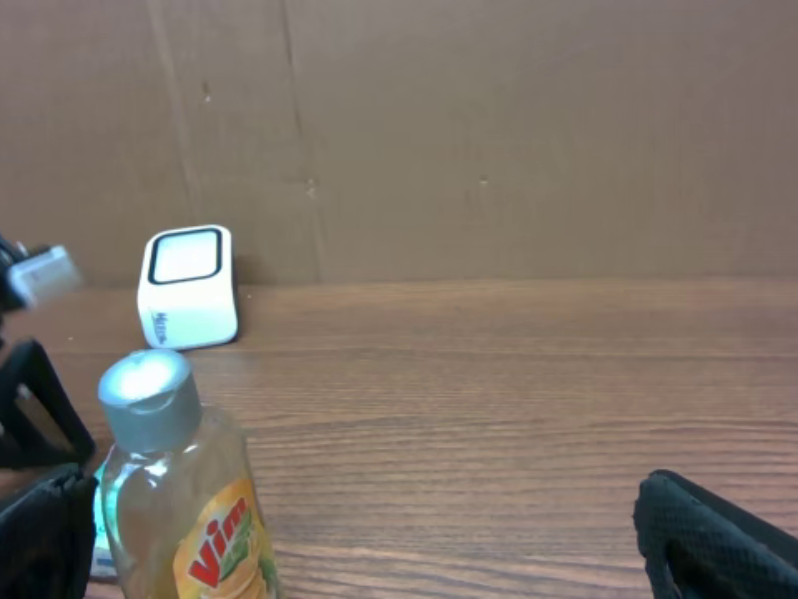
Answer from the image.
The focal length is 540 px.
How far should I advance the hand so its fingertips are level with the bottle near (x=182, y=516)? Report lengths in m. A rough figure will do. 0.07 metres.
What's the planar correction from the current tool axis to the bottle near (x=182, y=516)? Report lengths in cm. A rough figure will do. Left 7 centimetres / down 8 centimetres.
